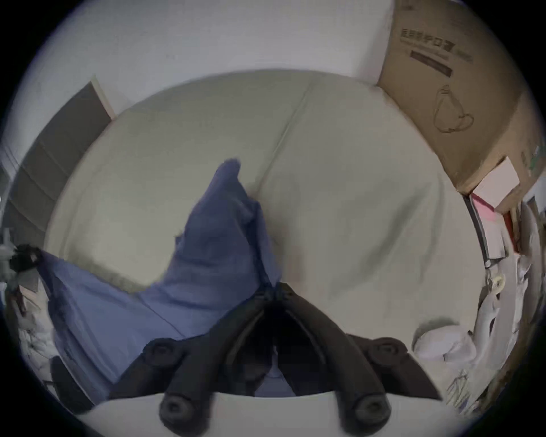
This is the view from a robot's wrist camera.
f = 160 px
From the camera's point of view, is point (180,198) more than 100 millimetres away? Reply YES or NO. YES.
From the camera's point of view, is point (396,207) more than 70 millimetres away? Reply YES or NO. YES.
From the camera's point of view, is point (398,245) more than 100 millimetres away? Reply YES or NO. YES.
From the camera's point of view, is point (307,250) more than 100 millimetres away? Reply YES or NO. YES.
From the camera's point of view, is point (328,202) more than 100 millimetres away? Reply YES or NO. YES.
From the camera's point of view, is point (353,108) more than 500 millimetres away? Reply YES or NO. NO.
